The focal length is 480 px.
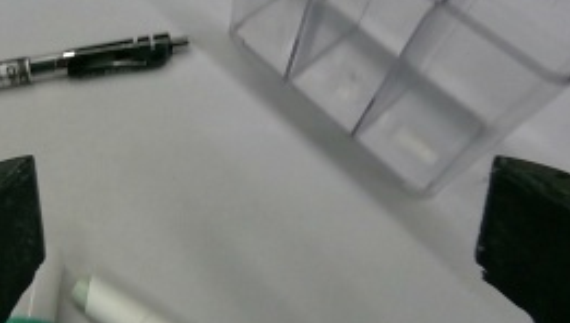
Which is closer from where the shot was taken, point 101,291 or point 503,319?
point 101,291

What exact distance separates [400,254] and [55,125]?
15.7 cm

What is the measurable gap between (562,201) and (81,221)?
0.525 feet

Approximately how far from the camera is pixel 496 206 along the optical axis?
0.303ft

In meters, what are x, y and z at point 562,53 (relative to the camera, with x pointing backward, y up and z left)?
(-0.277, 0.059, -0.148)

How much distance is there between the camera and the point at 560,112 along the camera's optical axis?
256mm

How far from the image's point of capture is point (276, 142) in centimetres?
21.6

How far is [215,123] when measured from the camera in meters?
0.214

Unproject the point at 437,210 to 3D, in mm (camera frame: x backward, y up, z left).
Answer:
(-216, -21, -64)

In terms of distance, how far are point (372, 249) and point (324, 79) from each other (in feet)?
0.247

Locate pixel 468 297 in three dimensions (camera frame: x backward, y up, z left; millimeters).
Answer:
(-201, -53, -71)

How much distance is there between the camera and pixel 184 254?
0.184 m

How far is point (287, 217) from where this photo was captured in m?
0.200

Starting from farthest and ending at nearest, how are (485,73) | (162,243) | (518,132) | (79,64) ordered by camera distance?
(518,132)
(79,64)
(162,243)
(485,73)

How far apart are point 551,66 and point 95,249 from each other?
9.72 inches

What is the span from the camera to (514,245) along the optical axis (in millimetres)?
89

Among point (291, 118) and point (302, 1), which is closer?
point (302, 1)

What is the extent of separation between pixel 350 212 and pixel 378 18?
8.1 centimetres

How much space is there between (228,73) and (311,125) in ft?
0.156

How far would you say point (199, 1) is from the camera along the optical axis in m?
0.247

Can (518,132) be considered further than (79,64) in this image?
Yes

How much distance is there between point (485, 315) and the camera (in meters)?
0.199

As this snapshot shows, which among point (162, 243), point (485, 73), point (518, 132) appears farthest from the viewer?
point (518, 132)
